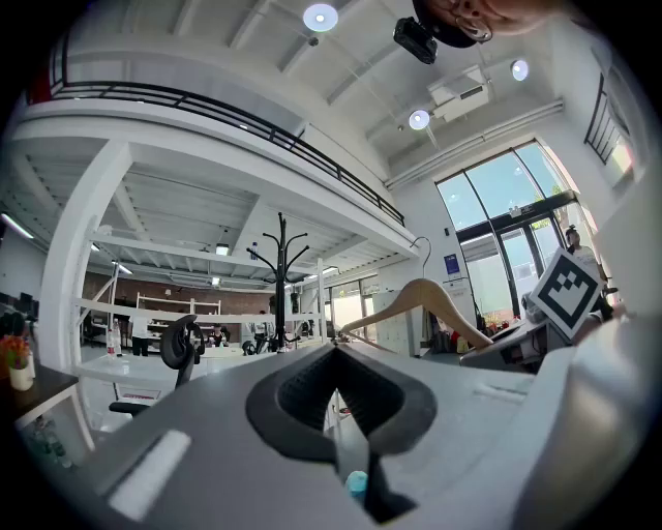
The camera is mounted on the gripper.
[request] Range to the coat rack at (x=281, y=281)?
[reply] 802 millimeters
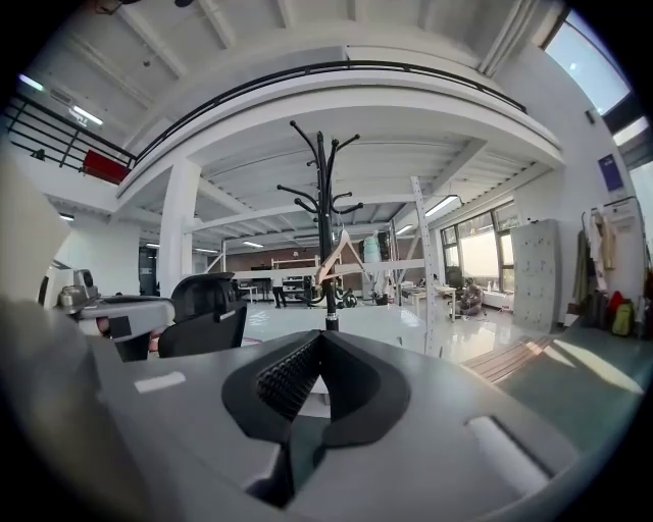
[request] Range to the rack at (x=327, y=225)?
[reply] 524 millimeters
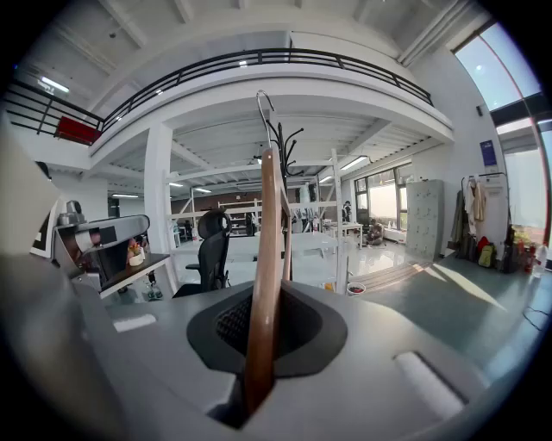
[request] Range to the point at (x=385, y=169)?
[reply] 3306 millimeters
